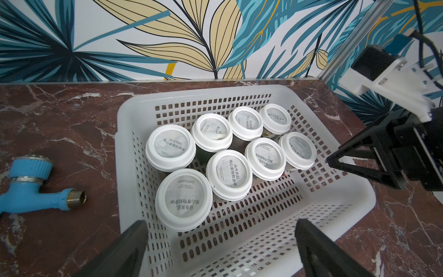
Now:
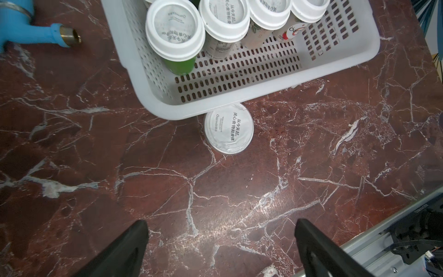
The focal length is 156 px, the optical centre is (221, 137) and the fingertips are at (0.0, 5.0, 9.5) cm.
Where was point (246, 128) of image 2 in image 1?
out of view
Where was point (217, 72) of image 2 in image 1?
[222, 216]
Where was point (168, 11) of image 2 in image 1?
[178, 179]
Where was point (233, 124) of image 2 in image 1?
out of view
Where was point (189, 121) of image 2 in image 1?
out of view
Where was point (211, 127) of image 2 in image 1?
out of view
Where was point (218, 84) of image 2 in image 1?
[223, 230]
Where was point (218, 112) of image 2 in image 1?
out of view
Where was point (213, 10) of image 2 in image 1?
[219, 172]
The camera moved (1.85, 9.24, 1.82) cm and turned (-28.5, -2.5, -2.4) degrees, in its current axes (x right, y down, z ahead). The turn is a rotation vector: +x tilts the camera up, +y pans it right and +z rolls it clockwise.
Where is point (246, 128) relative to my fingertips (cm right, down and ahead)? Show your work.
In image 1: out of view, so can't triangulate
Depth by eye ≈ 22.2 cm
Right of the camera = (x - centre x) * depth / focal length = (246 - 221) * 22.2 / 156 = 3.6 cm
Down from the camera = (y - centre y) * depth / focal length = (128 - 137) * 22.2 / 156 = -1.3 cm
Offset = (right, down, depth) - fingertips = (3.6, -1.3, 22.2) - (0.0, 5.0, 9.5) = (3.6, -6.3, 12.7) cm
Is that point where the fingertips would close? no
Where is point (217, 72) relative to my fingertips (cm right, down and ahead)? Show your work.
In image 1: (222, 216)
Lens distortion: small, but non-square pixels can throw off triangulation
Depth by eye ≈ 27.6 cm
Right of the camera ≈ -0.6 cm
Down from the camera ≈ -10.8 cm
Offset = (right, down, depth) - fingertips = (-0.6, -10.8, 27.6) - (0.0, 5.0, 9.5) = (-0.6, -15.8, 18.1) cm
Is that point where the fingertips would close? no
